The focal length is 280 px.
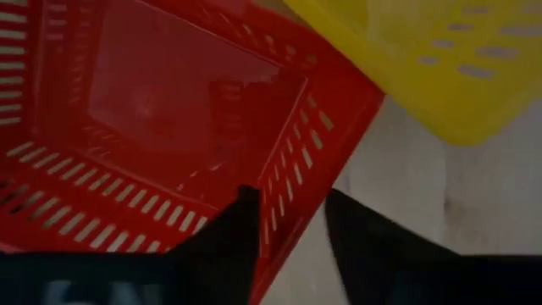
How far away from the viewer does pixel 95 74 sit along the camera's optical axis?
14.2cm

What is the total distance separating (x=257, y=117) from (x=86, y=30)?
9.4 cm

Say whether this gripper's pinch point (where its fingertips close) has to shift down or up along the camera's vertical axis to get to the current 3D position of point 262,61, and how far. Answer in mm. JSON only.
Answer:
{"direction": "up", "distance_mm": 64}

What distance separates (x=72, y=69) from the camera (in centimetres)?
14.2

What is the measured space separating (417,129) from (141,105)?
0.463ft

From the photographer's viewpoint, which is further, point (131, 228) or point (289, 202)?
point (131, 228)

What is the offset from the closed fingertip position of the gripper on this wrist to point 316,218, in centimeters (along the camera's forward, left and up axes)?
(4.6, -1.4, -1.7)

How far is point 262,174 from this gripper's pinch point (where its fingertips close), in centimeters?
4.4

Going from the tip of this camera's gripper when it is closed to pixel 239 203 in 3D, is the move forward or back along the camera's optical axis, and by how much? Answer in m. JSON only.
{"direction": "back", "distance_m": 0.021}

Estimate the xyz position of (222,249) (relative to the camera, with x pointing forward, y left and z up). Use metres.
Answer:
(0.060, 0.011, -0.021)

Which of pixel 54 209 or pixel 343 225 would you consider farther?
pixel 54 209

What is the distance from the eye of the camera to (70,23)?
0.133 metres

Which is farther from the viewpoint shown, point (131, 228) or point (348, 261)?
point (131, 228)

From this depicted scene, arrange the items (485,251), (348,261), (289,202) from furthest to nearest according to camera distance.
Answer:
1. (485,251)
2. (289,202)
3. (348,261)

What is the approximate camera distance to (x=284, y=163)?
127mm

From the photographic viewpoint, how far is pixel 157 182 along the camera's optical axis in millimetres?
157

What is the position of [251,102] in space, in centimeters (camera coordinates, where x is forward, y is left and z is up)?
(13.8, 1.1, 2.7)

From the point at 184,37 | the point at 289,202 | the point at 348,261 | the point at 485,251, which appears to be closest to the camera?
the point at 348,261

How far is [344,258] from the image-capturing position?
8.7cm

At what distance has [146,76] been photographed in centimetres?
14.0

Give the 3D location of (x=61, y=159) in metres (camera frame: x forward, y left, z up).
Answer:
(0.153, 0.119, -0.003)

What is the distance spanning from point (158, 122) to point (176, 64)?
3.2cm

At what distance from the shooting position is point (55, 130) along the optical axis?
6.03 inches

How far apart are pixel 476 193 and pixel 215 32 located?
154mm

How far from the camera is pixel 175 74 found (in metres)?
0.138

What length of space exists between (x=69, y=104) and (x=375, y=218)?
0.164 metres
